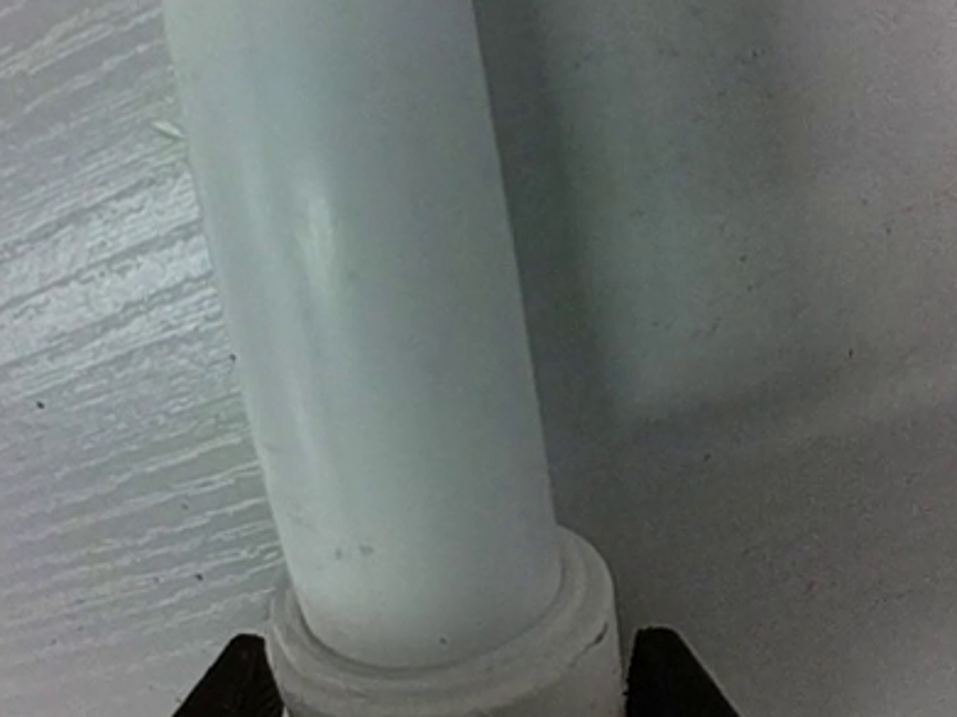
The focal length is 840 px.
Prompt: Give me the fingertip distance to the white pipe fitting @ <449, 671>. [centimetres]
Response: 2.7

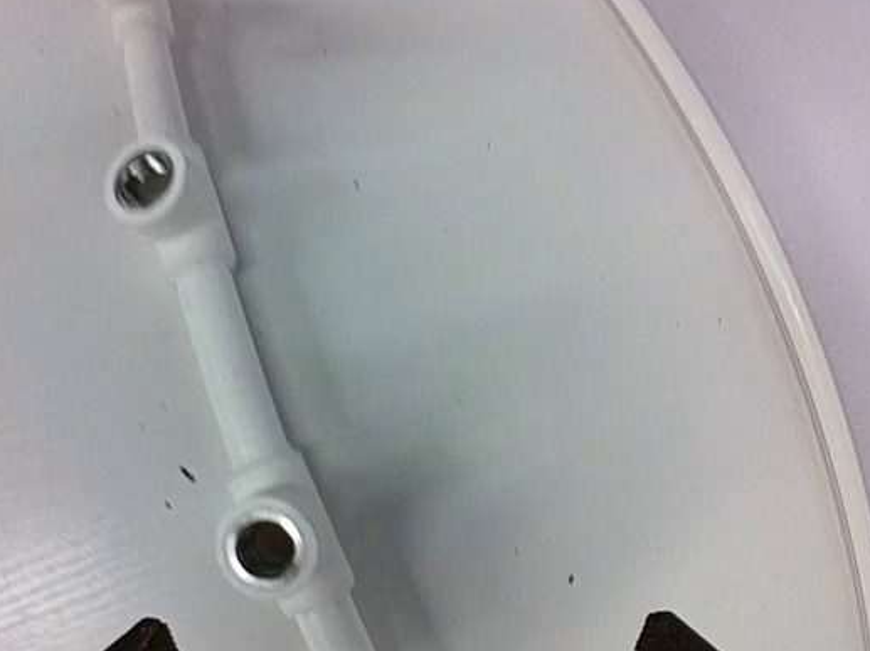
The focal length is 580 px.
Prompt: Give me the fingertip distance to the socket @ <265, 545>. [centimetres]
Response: 11.1

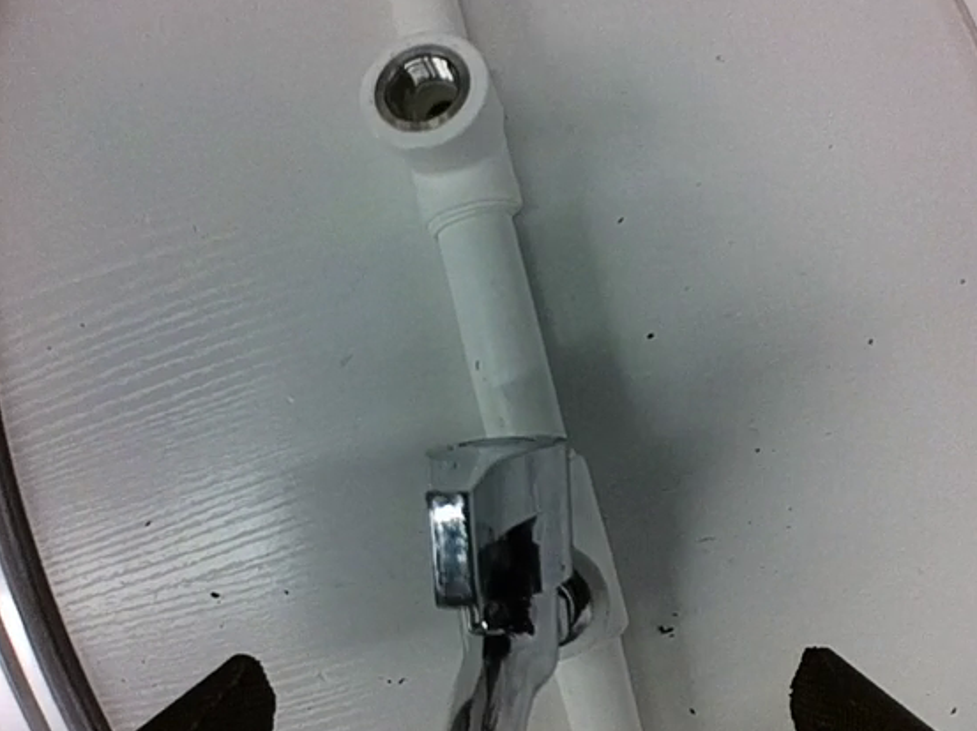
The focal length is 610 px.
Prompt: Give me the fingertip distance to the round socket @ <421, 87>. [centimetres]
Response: 15.5

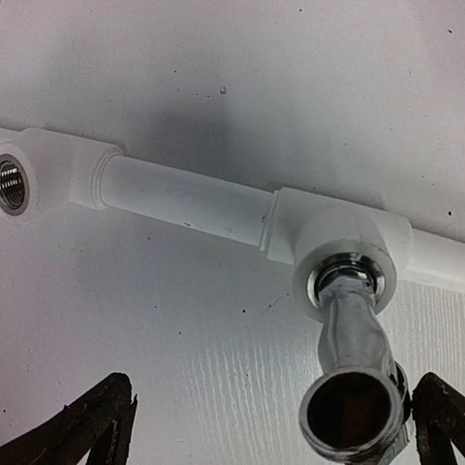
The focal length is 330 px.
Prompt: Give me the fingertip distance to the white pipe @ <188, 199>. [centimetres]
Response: 8.9

